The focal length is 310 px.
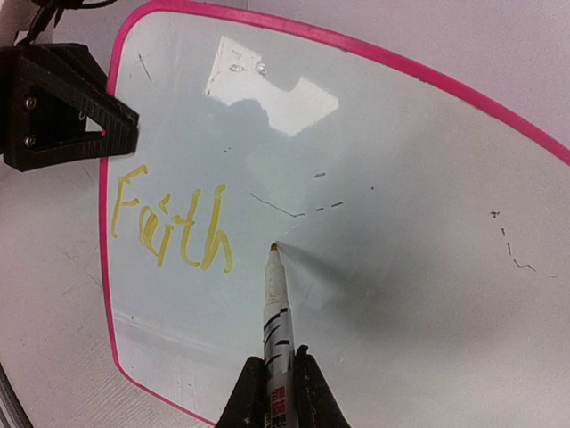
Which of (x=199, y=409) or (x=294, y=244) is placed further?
(x=199, y=409)

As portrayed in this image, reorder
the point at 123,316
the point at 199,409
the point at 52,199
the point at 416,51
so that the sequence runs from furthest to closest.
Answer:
the point at 416,51
the point at 52,199
the point at 199,409
the point at 123,316

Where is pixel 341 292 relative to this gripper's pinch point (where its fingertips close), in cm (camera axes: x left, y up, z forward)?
(-2.7, 1.6, 4.1)

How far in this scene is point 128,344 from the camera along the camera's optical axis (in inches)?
8.22

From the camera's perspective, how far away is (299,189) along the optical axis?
0.12m

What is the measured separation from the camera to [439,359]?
13.8 cm

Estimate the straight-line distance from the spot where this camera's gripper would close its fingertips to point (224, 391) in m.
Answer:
0.14

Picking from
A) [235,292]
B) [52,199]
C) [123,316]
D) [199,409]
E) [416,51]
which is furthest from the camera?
[416,51]

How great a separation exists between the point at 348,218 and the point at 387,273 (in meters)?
0.03

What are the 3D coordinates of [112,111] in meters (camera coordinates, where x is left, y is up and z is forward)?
(0.075, 0.047, 0.121)

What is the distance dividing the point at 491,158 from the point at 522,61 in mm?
406

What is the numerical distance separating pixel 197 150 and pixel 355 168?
6.6cm

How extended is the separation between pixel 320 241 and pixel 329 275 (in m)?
0.02

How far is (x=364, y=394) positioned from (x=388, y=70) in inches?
6.80

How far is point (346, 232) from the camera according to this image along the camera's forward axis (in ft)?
0.40

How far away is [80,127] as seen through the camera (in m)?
0.15

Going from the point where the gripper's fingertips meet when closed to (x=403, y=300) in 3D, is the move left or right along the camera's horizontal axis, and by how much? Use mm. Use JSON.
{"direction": "right", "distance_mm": 54}

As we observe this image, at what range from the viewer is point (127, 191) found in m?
0.15

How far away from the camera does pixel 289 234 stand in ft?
0.43

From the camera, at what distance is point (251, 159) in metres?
0.12

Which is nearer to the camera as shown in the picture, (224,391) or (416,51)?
(224,391)

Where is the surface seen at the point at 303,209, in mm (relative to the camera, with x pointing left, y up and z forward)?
(-10, 2, 124)

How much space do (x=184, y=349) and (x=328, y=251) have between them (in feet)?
0.42

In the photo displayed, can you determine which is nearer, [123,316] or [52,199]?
[123,316]

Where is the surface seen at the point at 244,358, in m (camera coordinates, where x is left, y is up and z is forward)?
(0.021, -0.087, 0.174)

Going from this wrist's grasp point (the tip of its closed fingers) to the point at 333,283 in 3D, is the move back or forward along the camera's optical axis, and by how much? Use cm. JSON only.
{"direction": "forward", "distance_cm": 4.0}

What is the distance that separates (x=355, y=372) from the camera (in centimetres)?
15.4
